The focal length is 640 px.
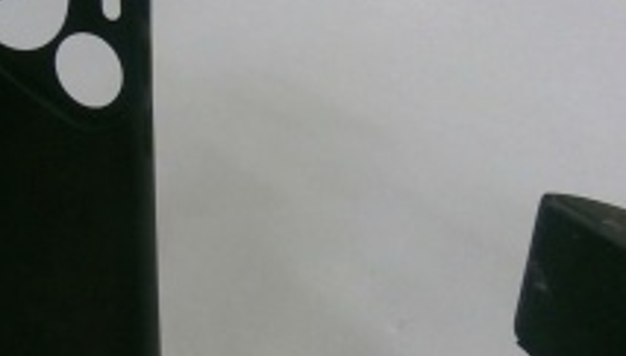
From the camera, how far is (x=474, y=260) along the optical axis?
0.26 metres

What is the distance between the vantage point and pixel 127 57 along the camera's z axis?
0.13 metres

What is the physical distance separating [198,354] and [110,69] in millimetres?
219

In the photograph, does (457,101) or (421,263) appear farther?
(457,101)

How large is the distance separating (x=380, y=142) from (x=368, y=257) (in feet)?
0.23

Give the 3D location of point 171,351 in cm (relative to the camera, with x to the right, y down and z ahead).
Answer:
(-5.5, 6.8, 24.1)

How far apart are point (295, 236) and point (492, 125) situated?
0.356 feet

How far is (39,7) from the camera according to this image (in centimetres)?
45.5

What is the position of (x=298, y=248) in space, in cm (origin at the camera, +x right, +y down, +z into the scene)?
(-0.7, 3.0, 27.4)

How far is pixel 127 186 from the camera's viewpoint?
139 millimetres

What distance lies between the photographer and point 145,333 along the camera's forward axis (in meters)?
0.15

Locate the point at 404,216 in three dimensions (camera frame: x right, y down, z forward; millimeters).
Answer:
(37, 17, 282)

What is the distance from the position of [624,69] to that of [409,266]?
15.4 cm

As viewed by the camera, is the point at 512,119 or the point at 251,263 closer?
the point at 251,263

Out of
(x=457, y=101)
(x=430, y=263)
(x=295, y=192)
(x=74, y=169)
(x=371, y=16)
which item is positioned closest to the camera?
(x=74, y=169)

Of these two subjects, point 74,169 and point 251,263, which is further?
point 251,263

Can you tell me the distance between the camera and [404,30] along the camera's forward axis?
38.2cm

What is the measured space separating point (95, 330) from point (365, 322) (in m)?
0.12

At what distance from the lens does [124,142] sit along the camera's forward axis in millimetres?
135

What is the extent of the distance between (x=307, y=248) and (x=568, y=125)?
0.13 m

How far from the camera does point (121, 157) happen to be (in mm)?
136

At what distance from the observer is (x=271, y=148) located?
32.1cm

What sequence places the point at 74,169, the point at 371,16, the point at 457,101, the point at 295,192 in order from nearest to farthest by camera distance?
the point at 74,169 → the point at 295,192 → the point at 457,101 → the point at 371,16
